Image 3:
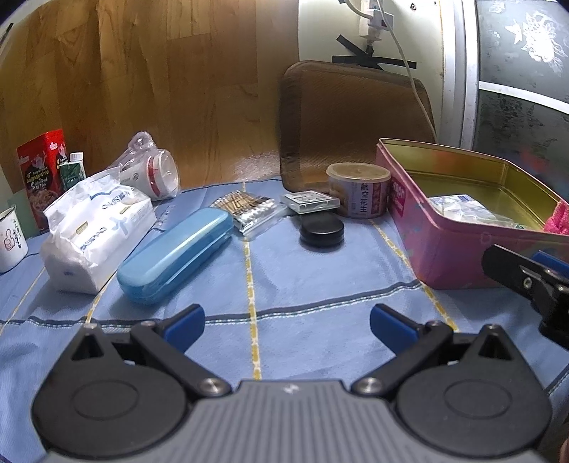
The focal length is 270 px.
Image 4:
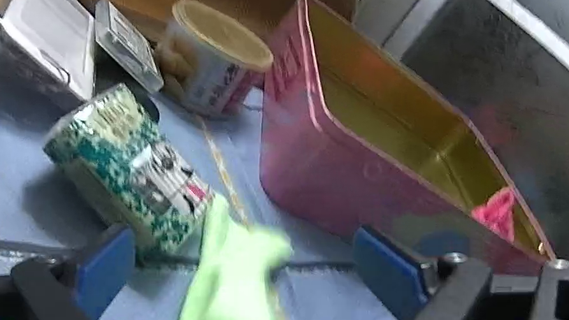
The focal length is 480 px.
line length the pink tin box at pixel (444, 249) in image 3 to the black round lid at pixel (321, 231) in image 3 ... 5 inches
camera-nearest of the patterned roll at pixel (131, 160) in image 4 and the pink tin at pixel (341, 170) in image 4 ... the patterned roll
